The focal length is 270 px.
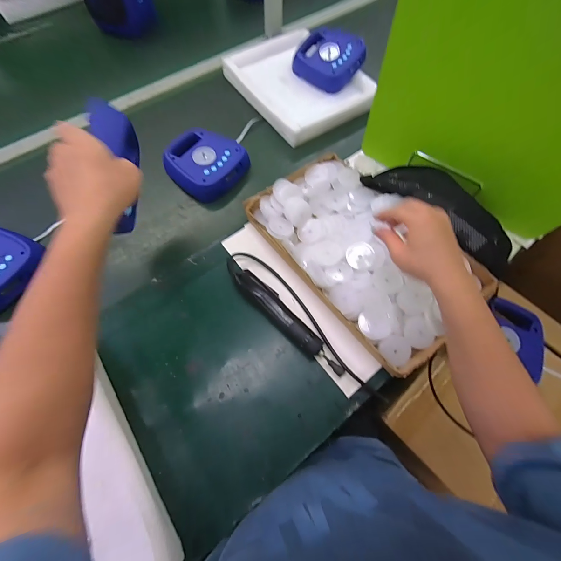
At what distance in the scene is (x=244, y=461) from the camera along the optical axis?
1.314 ft

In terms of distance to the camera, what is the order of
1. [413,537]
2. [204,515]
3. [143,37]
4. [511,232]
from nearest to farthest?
[413,537]
[204,515]
[511,232]
[143,37]

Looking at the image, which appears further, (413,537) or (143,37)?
(143,37)

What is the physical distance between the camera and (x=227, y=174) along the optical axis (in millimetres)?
595

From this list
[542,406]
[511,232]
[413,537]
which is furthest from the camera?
[511,232]

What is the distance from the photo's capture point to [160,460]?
0.403 metres

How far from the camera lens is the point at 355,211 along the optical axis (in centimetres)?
55.0

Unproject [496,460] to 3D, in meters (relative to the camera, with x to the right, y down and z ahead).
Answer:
(0.259, 0.216, 0.325)

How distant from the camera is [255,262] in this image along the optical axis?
1.754 ft

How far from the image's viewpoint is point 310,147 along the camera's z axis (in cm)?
67.2

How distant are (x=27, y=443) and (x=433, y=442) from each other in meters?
0.588

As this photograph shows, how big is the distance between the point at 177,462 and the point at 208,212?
1.515 ft

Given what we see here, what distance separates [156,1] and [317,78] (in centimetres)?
61.8

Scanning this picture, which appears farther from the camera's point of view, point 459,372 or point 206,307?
point 206,307

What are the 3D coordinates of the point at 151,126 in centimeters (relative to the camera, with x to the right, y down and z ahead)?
(-36.7, -43.7, 76.9)

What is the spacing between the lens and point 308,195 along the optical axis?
0.564 metres

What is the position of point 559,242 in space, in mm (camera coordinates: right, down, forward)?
(980, -132, 950)

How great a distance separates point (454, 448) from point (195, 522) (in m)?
0.449

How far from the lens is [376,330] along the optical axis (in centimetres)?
45.4

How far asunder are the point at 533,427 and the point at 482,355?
0.094 meters

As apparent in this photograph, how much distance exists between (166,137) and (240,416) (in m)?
0.784

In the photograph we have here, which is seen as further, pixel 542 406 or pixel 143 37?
pixel 143 37

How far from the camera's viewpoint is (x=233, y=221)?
0.588 metres
